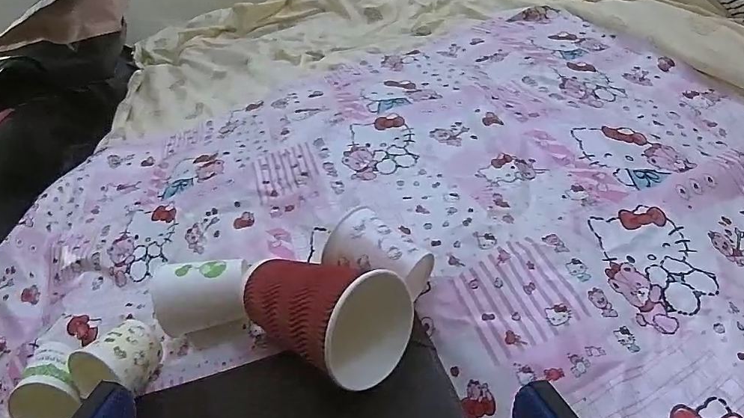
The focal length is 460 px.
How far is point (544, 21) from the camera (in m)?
0.736
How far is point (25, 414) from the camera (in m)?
0.335
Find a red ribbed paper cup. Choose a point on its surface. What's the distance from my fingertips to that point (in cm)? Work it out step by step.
Where the fingertips would meet: at (326, 380), depth ≈ 12.9 cm
Red ribbed paper cup: at (348, 322), depth ≈ 29.8 cm
Ahead = object depth − fingertip depth = 29.8 − 12.9 = 16.9 cm
Right of the fingertips ≈ 1.6 cm
Down from the fingertips ≈ 0.8 cm
Straight-line distance = √(ahead² + right² + down²) = √(16.9² + 1.6² + 0.8²) = 17.0 cm
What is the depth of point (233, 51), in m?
1.170
